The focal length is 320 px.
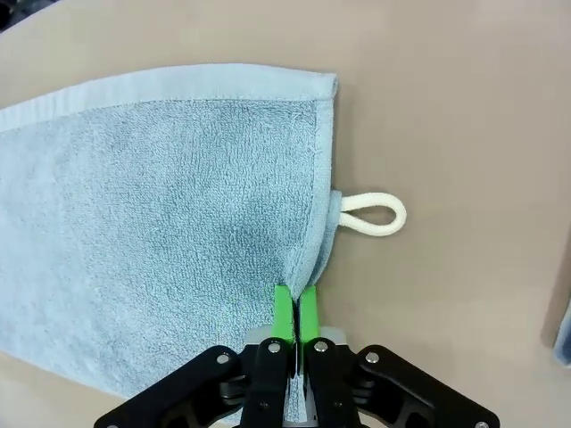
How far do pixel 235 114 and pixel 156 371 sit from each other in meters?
0.157

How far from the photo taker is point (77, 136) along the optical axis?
158 mm

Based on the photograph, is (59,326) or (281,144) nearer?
(281,144)

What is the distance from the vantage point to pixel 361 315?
15.9cm

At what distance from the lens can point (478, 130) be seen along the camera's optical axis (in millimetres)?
133

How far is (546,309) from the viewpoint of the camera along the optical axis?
0.145m

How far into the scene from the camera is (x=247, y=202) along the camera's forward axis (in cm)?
15.1

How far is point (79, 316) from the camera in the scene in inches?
7.01

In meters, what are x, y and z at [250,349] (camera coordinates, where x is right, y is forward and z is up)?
(-0.013, 0.109, -0.046)

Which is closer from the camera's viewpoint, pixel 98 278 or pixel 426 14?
pixel 426 14

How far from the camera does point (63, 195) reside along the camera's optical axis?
166 millimetres

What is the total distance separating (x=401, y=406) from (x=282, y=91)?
135 mm

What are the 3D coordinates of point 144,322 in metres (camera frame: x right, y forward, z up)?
(-0.084, 0.171, -0.060)

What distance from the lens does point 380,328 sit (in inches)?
6.26

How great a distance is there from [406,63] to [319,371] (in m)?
0.134

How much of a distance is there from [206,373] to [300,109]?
11.5cm

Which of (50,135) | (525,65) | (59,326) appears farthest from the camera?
(59,326)

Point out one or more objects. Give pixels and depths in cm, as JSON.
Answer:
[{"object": "puckered towel", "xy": [161, 223], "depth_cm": 16.0}]
